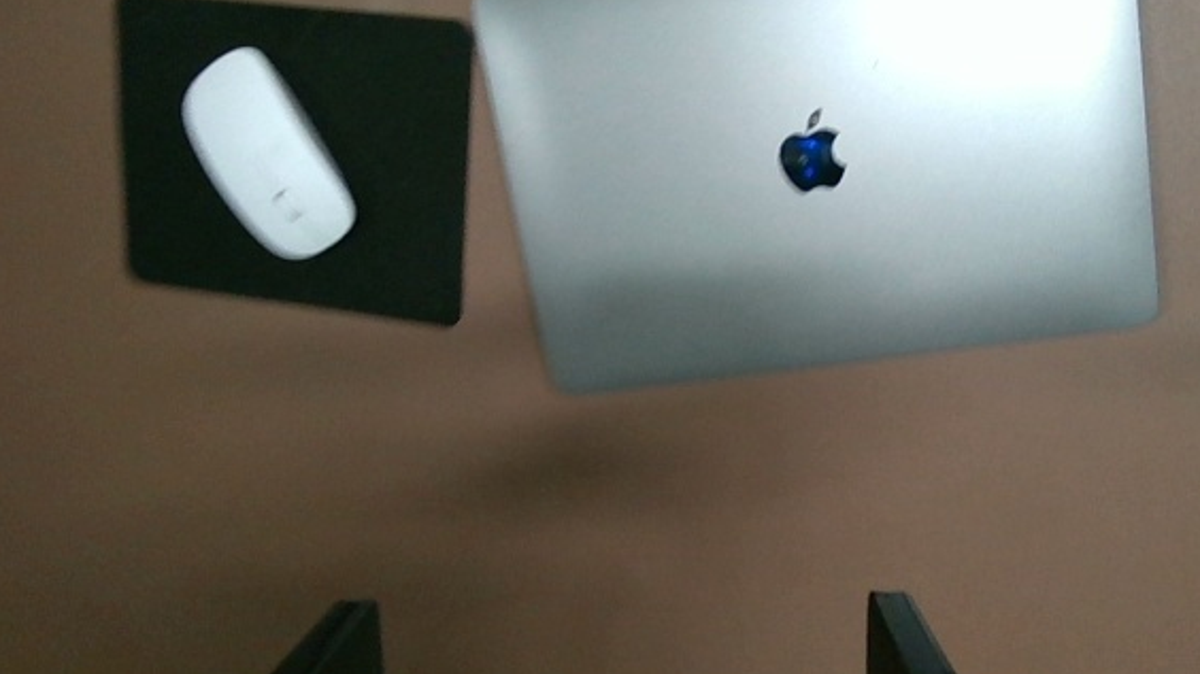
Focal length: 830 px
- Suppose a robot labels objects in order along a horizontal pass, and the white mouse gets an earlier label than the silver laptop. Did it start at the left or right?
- left
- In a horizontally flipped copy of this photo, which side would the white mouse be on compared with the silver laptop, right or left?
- right
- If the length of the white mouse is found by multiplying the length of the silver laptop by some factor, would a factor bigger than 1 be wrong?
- yes
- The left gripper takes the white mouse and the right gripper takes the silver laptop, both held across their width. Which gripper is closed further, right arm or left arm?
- left arm
